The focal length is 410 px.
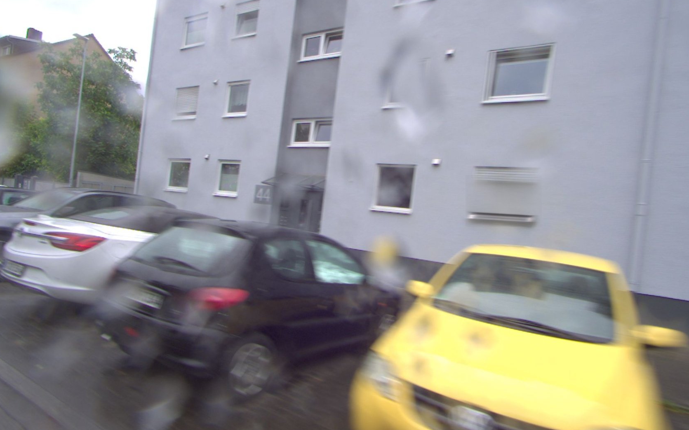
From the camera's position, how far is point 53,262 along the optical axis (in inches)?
178

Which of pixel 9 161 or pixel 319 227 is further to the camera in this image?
pixel 9 161

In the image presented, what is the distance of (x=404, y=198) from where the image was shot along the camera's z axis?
1426 centimetres

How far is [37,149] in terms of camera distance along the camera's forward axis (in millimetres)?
25649

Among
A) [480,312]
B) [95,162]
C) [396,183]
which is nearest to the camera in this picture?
[480,312]

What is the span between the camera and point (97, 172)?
70.5ft

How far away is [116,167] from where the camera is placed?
22013 mm

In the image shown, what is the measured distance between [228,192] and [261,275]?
11836 mm

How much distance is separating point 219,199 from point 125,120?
427 inches

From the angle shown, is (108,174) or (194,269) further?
(108,174)

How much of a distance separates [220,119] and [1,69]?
22477mm

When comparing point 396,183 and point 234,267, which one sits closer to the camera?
point 234,267

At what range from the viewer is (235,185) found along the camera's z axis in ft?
48.1

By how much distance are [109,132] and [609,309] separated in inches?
916

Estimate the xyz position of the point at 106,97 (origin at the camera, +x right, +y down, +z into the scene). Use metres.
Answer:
(-12.30, -5.85, 21.66)

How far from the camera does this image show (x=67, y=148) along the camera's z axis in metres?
21.1

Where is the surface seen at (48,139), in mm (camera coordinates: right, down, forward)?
(-15105, -3675, 21349)

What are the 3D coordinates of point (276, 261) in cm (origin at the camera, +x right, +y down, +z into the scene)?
(-61, 40, 365)

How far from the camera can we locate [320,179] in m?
12.7

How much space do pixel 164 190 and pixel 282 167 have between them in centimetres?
597

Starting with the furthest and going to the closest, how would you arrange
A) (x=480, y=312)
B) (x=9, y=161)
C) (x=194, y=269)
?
(x=9, y=161)
(x=480, y=312)
(x=194, y=269)

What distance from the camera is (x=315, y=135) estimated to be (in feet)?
43.2

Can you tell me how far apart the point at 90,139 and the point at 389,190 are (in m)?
15.7
